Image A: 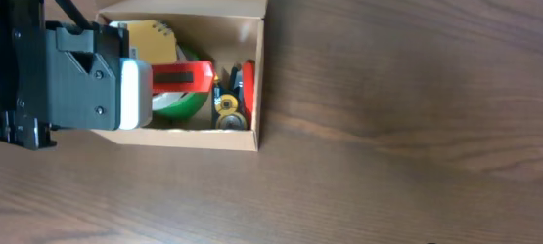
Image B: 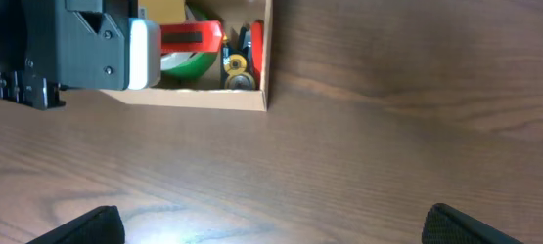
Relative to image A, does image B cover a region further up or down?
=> down
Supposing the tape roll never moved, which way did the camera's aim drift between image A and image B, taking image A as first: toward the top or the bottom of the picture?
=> the bottom
